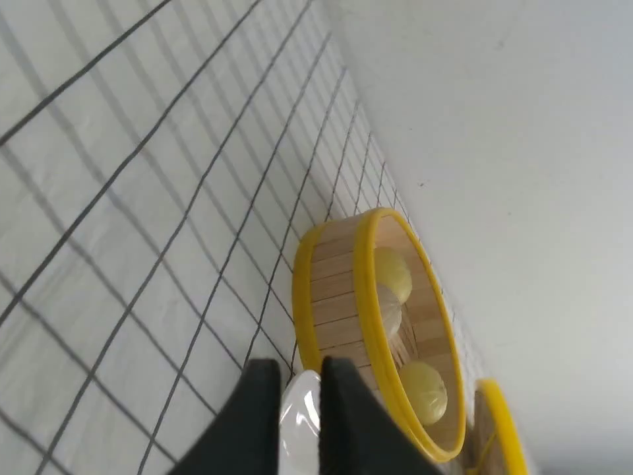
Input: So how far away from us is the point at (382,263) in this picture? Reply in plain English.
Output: In camera coordinates, the point at (382,263) has a depth of 533 millimetres.
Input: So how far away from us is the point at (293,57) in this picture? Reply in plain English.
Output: In camera coordinates, the point at (293,57) has a depth of 588 millimetres.
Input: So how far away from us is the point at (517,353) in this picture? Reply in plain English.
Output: In camera coordinates, the point at (517,353) has a depth of 1015 millimetres.
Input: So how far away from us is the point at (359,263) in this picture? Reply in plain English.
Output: In camera coordinates, the point at (359,263) has a depth of 444 millimetres.
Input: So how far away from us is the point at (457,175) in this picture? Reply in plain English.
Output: In camera coordinates, the point at (457,175) has a depth of 832 millimetres.
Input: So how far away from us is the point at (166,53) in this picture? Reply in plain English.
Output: In camera coordinates, the point at (166,53) has a depth of 357 millimetres.
